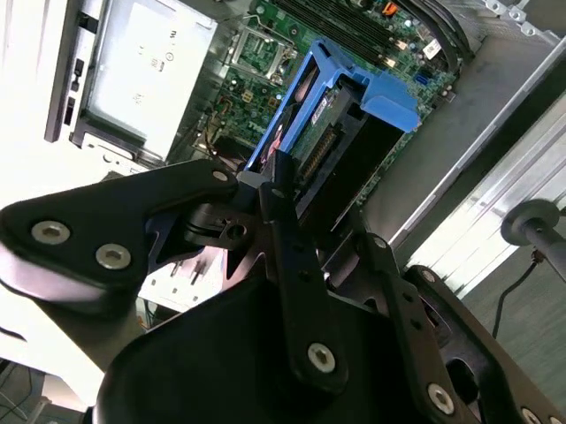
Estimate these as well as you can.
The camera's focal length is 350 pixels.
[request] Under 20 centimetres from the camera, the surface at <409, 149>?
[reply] No.
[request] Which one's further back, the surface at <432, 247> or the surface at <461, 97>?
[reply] It would be the surface at <432, 247>.
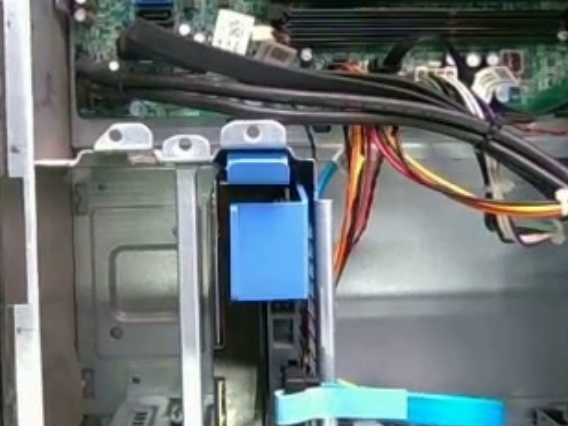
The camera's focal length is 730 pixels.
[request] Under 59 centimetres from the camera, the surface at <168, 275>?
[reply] Yes.
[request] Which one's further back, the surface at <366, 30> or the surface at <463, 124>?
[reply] It would be the surface at <366, 30>.
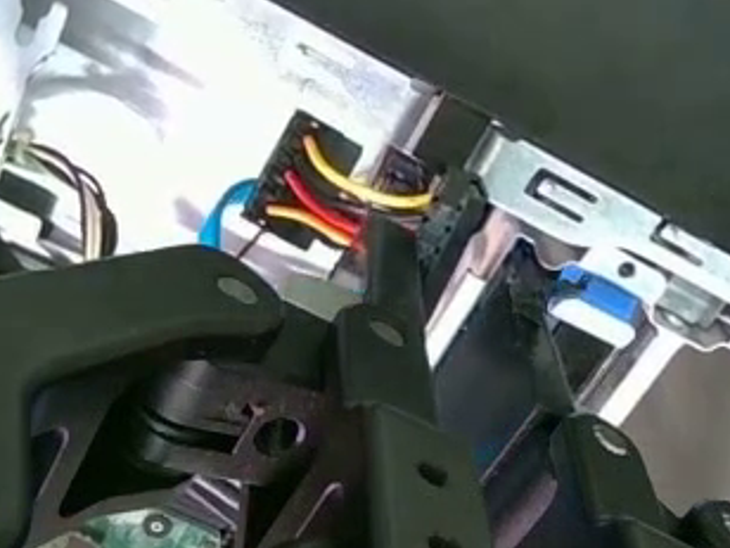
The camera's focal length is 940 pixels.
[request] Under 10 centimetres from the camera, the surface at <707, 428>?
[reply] No.
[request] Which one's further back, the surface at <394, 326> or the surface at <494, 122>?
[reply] It would be the surface at <494, 122>.
